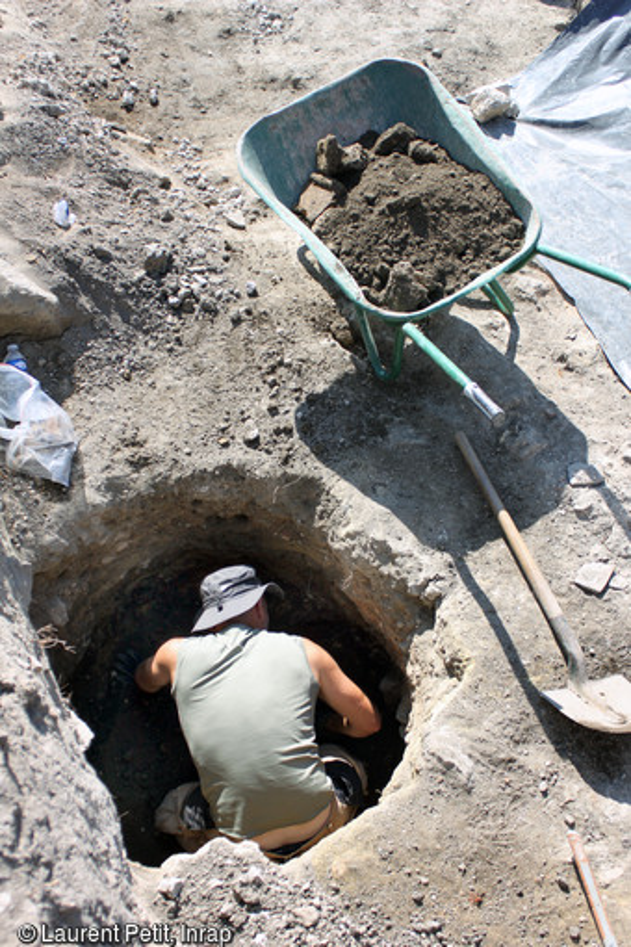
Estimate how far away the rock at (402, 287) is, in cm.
335.7
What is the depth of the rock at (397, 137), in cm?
391.9
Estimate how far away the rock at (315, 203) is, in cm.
384.0
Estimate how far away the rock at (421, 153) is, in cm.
386.1
